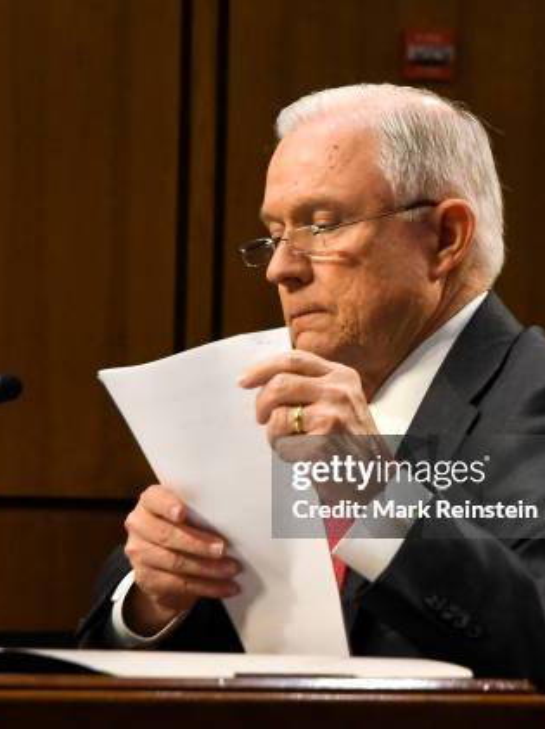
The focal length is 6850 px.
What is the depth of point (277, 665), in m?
5.050
